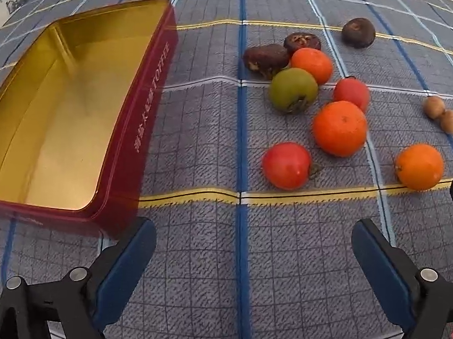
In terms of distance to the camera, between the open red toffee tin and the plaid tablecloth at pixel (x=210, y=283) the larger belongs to the open red toffee tin.
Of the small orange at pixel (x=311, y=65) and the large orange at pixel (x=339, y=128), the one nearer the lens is the large orange.
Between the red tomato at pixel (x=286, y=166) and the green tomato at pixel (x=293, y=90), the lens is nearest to the red tomato.
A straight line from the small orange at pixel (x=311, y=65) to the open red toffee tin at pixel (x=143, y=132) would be 6 in long.
